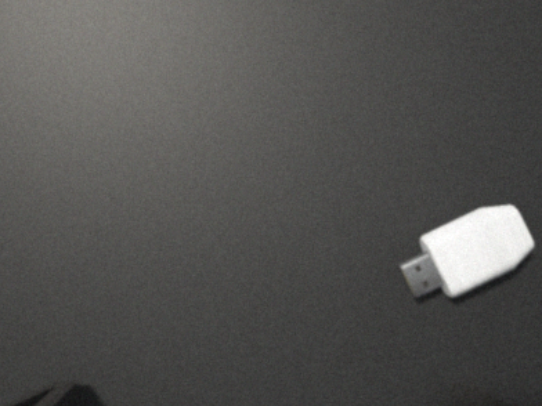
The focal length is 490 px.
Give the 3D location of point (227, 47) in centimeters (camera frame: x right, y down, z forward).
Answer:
(-1.0, -3.5, 11.0)

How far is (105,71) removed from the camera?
0.358 feet

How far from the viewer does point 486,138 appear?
0.112 metres

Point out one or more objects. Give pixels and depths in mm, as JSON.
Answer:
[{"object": "plug", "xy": [468, 252], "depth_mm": 105}]

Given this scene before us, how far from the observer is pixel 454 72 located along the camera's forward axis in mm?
111

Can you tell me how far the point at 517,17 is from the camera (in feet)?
0.366

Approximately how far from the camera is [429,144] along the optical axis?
111 millimetres

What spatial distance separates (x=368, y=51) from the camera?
0.111 metres

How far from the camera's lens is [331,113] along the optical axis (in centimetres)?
11.1

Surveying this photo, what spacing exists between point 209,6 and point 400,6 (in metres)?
0.043

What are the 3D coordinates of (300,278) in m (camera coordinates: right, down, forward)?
(0.007, 0.017, 0.111)

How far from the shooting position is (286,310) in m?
0.111

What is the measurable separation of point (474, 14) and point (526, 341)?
75mm
